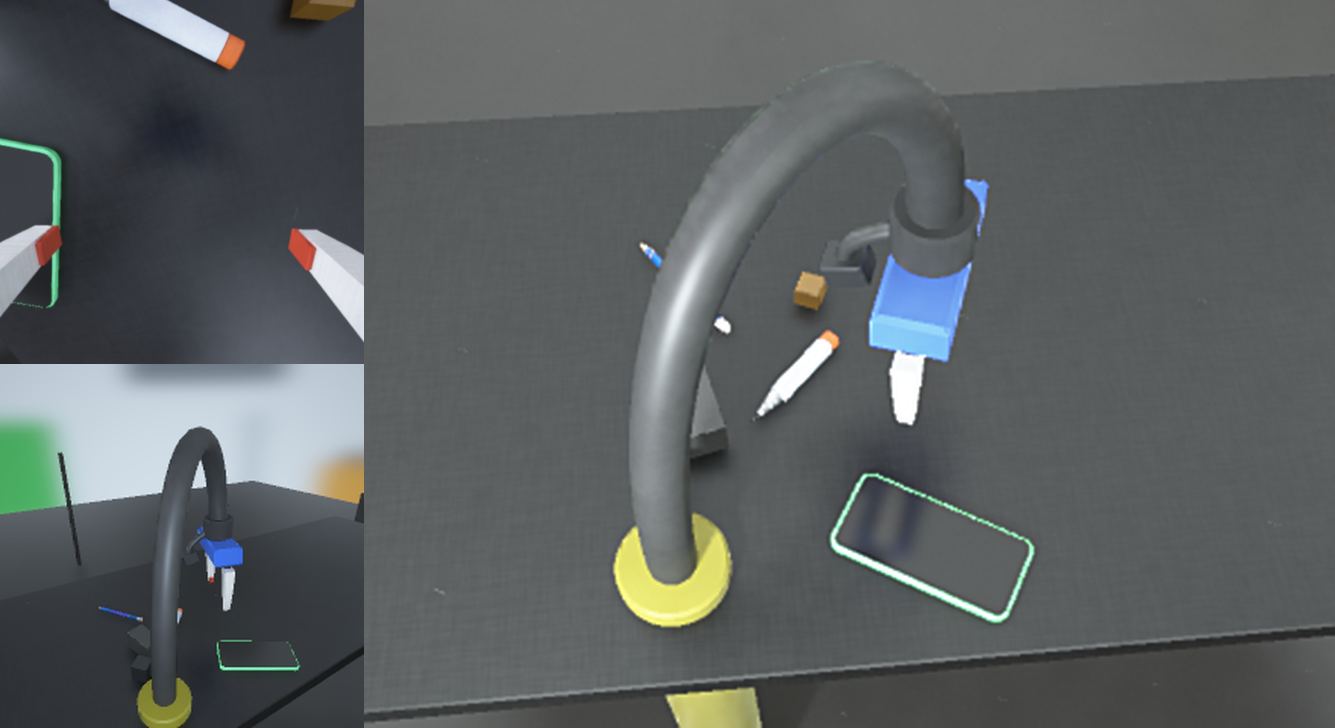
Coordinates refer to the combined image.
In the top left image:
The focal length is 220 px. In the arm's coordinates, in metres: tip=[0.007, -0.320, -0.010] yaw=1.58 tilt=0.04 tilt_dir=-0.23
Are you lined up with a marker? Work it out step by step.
Marker: at (177, 25)
Where the gripper would land: (176, 184)
Error right in the picture: about 0.000 m
Error up in the picture: about 0.099 m
Picture right, in the arm's axes = (cos(yaw), sin(yaw)) = (cos(1.58), sin(1.58)) = (-0.009, 1.000)
Picture up, in the arm's axes = (-sin(yaw), cos(yaw)) = (-1.000, -0.009)
Move = error right * picture right + error up * picture up = 0.000 * (-0.009, 1.000) + 0.099 * (-1.000, -0.009) = (-0.099, -0.001) m
New position = tip + move = (0.007, -0.320) + (-0.099, -0.001) = (-0.092, -0.321) m
Length of the move = sqrt((-0.099)^2 + (-0.001)^2) = 0.099 m
Lined up (within 0.02 m)? 0.099 >= 0.02, so no
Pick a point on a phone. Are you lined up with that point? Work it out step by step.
Phone: at (10, 200)
Where the gripper would land: (176, 184)
Error right in the picture: about -0.126 m
Error up in the picture: about -0.012 m
Picture right, in the arm's axes = (cos(yaw), sin(yaw)) = (cos(1.58), sin(1.58)) = (-0.009, 1.000)
Picture up, in the arm's axes = (-sin(yaw), cos(yaw)) = (-1.000, -0.009)
Move = error right * picture right + error up * picture up = -0.126 * (-0.009, 1.000) + (-0.012) * (-1.000, -0.009) = (0.013, -0.126) m
New position = tip + move = (0.007, -0.320) + (0.013, -0.126) = (0.020, -0.446) m
Length of the move = sqrt(0.013^2 + (-0.126)^2) = 0.127 m
Lined up (within 0.02 m)? 0.127 >= 0.02, so no
